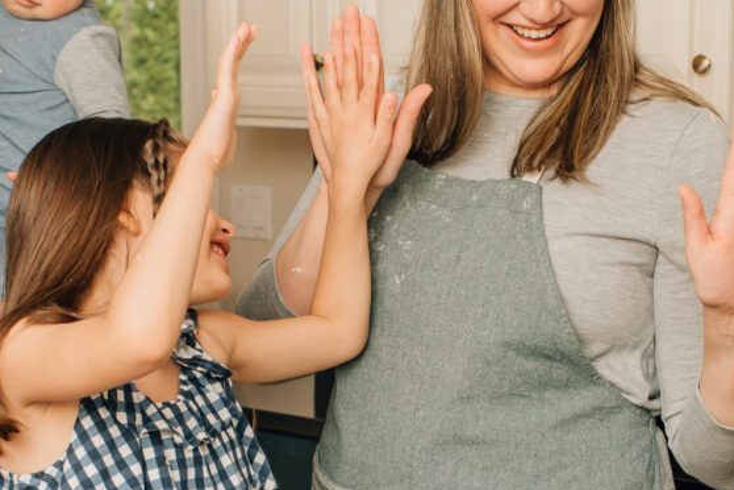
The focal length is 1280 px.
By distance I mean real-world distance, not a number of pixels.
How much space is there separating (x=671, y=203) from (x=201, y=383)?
1.76ft

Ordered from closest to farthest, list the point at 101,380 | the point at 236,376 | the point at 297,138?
1. the point at 101,380
2. the point at 236,376
3. the point at 297,138

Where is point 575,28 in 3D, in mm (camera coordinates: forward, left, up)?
(1324, -218, 226)

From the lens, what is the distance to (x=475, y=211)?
1.35 m

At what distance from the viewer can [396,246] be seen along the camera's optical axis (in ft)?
4.58

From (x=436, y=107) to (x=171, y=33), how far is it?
1715mm

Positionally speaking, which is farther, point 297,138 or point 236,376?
point 297,138

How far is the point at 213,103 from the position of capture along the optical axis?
3.93 ft

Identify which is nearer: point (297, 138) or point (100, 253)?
point (100, 253)

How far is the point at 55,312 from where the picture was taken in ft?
4.25

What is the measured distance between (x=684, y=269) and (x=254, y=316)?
0.53m

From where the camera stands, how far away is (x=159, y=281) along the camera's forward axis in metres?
1.15

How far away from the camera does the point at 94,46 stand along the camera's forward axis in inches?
70.6

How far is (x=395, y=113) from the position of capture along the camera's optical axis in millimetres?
1347

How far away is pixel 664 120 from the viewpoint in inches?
51.3

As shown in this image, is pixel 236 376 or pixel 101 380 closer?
pixel 101 380

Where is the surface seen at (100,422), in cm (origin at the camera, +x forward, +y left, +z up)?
(132, 27, -18)

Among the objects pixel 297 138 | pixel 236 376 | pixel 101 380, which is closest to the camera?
pixel 101 380

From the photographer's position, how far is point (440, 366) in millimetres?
1325

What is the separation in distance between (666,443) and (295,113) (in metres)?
1.06

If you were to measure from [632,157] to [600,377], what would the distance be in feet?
0.74

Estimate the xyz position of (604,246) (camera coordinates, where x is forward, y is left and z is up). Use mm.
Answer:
(1290, -241, -2)

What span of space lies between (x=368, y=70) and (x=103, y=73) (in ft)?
1.86
